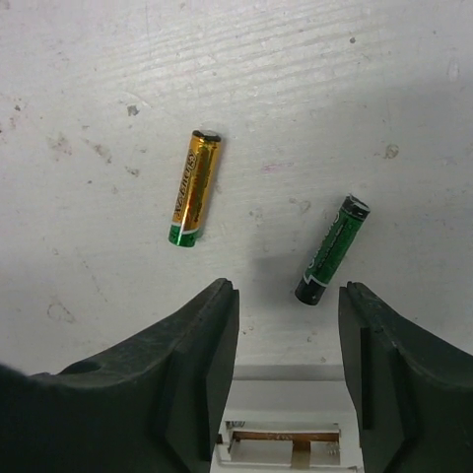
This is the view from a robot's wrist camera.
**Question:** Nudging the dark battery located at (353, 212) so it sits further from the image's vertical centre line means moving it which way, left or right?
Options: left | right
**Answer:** right

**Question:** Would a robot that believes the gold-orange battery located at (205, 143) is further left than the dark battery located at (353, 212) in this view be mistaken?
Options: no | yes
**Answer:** no

